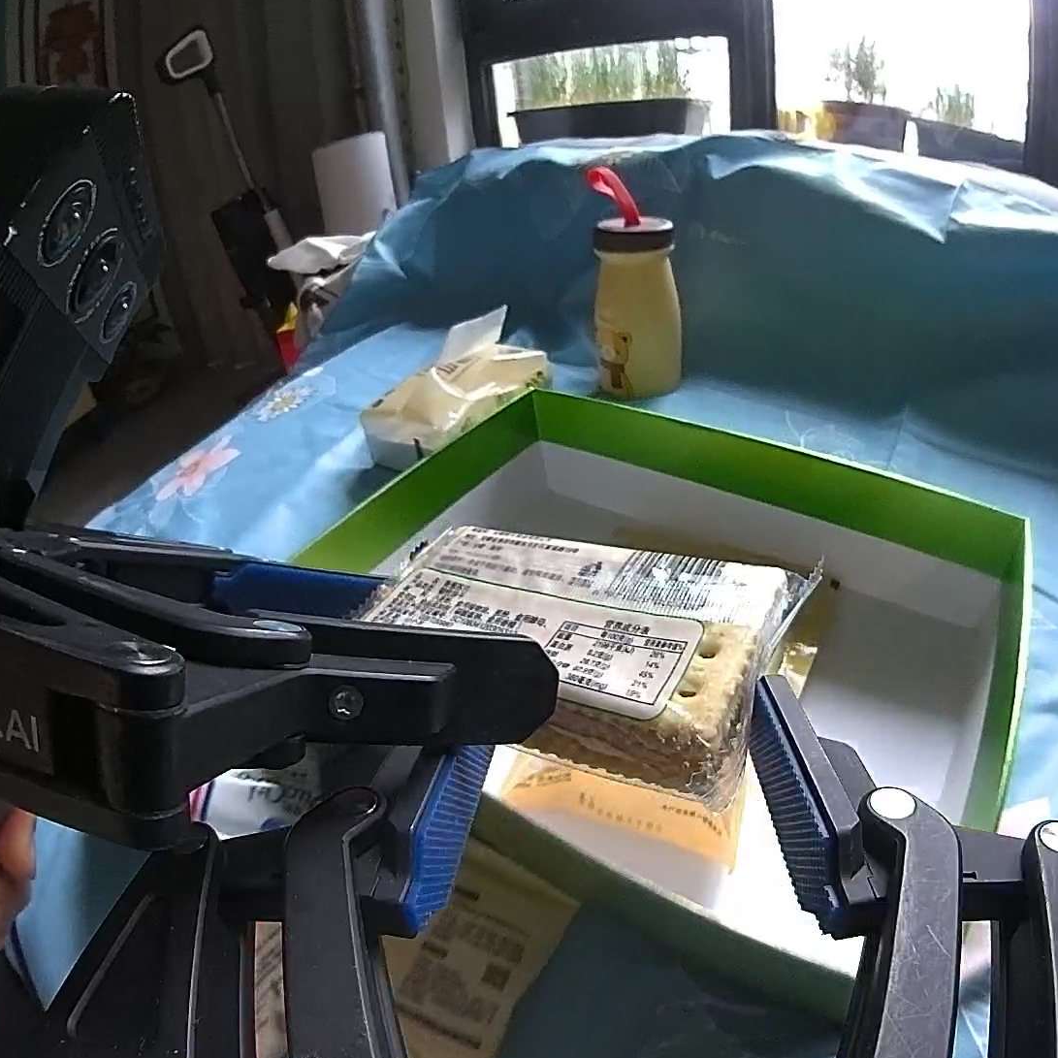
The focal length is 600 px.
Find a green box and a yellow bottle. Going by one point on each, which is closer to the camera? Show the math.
Green box: pixel (918, 668), depth ≈ 24.7 cm
Yellow bottle: pixel (633, 309), depth ≈ 43.1 cm
Comparison: 24.7 < 43.1
Closer to the camera: green box
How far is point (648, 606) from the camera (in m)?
0.132
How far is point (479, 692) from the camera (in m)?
0.094
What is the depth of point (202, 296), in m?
1.737
